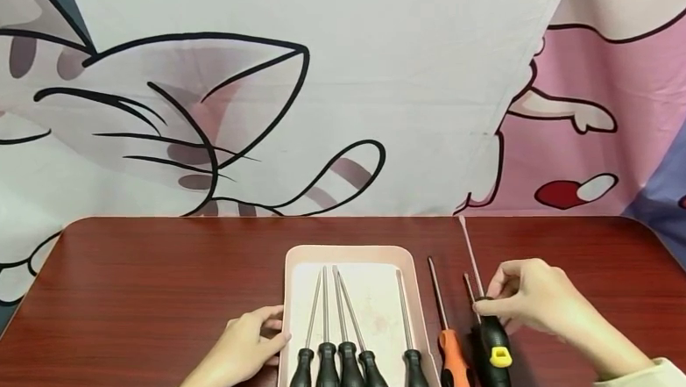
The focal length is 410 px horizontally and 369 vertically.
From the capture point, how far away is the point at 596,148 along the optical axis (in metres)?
0.669

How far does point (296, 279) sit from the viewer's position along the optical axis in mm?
599

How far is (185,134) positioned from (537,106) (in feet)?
1.541

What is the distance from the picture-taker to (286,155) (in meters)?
0.610

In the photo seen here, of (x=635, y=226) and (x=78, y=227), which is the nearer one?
(x=78, y=227)

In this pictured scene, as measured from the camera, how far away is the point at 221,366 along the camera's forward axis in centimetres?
39.5

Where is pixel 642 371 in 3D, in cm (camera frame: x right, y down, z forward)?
(23.5, 15.7, 34.6)

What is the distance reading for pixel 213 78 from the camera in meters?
0.506

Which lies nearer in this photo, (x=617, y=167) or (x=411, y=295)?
(x=411, y=295)

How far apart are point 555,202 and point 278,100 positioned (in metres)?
0.497

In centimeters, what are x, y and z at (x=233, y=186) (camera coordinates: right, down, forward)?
(-18.0, -1.3, 65.7)

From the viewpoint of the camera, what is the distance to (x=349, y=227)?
73.1cm

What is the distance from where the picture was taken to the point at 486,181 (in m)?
0.692

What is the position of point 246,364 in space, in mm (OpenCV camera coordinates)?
(-101, 199, 404)

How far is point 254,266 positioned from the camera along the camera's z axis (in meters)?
0.640

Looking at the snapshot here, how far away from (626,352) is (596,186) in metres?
0.418

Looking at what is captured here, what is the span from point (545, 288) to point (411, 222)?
345mm

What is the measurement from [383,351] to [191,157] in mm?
412

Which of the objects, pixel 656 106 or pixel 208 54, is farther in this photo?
pixel 656 106

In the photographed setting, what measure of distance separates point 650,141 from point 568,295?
1.030 ft

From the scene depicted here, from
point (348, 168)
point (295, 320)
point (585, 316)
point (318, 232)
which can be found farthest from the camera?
point (318, 232)

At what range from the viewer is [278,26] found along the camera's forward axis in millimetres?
467

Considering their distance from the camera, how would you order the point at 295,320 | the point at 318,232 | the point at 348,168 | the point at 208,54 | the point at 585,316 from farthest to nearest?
the point at 318,232
the point at 348,168
the point at 295,320
the point at 208,54
the point at 585,316
